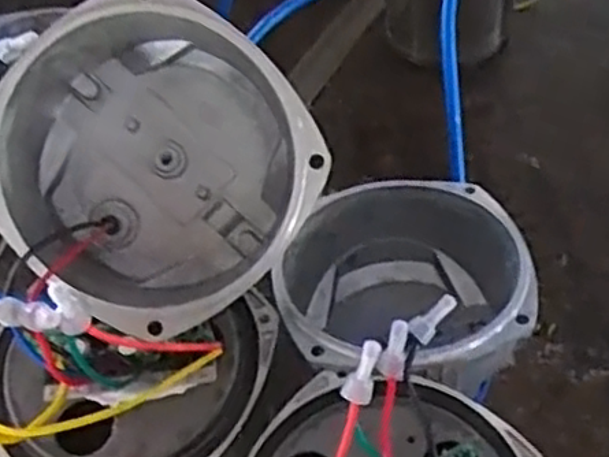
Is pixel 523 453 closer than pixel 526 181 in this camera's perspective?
Yes

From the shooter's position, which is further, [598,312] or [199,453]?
[598,312]

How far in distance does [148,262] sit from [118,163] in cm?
5.2

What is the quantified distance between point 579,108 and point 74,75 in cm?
46.8

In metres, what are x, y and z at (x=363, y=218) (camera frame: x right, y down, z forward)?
(0.035, -0.006, 0.491)

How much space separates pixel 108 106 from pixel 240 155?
2.75 inches

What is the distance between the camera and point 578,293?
25.72 inches

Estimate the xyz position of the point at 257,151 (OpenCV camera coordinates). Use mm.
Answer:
(-23, -38, 420)

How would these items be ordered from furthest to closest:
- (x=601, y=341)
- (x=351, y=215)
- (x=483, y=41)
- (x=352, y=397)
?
(x=483, y=41) > (x=601, y=341) > (x=351, y=215) > (x=352, y=397)

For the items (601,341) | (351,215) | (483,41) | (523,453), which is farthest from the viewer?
(483,41)

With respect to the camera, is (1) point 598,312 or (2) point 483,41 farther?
(2) point 483,41

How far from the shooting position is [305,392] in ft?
1.280

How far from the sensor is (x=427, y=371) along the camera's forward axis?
39.5 cm

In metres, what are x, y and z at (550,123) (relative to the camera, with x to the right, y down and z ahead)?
(0.214, -0.091, 0.717)

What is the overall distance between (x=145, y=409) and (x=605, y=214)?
0.449 m

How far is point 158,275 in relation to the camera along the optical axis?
1.364 ft

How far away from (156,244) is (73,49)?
10.0 cm

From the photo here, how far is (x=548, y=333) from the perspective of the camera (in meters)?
0.630

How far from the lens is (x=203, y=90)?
1.349 ft

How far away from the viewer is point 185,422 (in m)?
0.382

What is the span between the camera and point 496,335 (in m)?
0.399

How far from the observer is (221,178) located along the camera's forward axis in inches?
16.68

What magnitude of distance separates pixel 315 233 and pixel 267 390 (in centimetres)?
10.9
